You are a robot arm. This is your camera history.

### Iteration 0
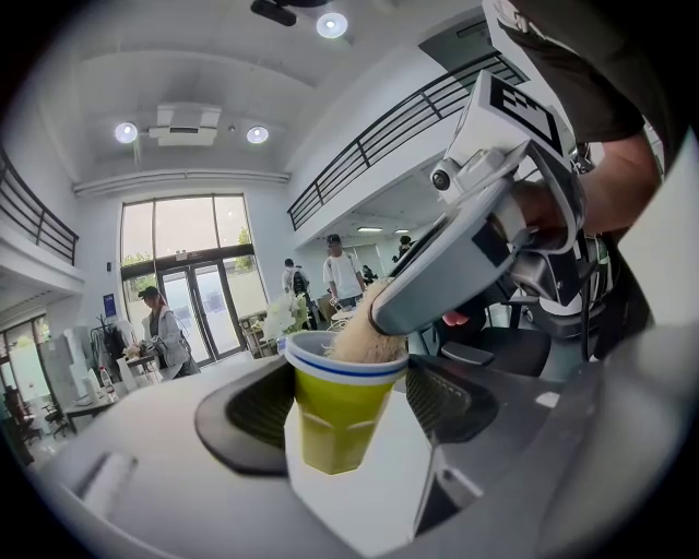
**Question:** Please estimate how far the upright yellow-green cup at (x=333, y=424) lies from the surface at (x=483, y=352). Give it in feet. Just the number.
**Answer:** 2.3


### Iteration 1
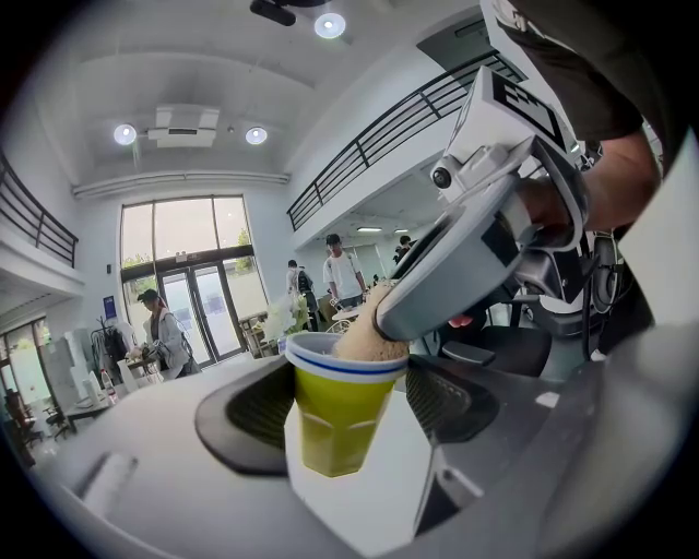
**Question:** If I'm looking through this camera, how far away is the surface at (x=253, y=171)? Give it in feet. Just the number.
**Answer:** 13.0

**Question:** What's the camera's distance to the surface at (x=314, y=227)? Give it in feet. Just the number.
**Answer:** 13.5

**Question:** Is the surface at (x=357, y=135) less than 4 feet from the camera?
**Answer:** No

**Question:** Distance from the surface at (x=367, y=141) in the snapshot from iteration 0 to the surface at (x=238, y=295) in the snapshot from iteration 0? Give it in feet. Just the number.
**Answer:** 15.1

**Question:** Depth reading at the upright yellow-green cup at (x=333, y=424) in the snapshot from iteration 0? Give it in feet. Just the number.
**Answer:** 0.3

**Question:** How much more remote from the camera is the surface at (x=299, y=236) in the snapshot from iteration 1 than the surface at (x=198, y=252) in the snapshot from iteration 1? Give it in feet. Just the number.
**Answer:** 4.5

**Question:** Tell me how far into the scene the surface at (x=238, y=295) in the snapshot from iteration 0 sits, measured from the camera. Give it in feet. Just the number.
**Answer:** 12.3

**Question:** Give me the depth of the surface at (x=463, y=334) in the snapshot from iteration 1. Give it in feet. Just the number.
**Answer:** 2.8

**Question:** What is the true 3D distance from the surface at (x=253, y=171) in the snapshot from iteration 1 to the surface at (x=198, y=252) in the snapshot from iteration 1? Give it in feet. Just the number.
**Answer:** 9.1

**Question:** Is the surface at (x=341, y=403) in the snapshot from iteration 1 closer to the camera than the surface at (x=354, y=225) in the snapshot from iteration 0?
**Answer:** Yes

